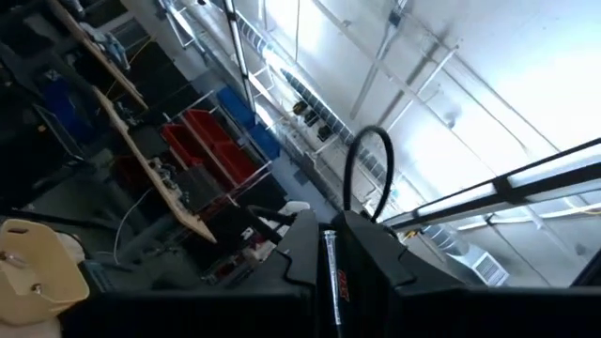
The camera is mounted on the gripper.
[INFO] depth of point (x=292, y=107): 4.39 m
[INFO] depth of the slim silvery battery seen at (x=331, y=268): 0.09 m
[INFO] depth of point (x=30, y=210): 2.07 m
[INFO] depth of point (x=229, y=248): 3.55 m
[INFO] depth of point (x=242, y=126): 3.73 m
[INFO] depth of point (x=251, y=80): 4.51 m
[INFO] sensor-to-point (x=178, y=171) distance: 3.10 m
[INFO] point (x=46, y=121) distance from point (x=251, y=80): 2.91 m
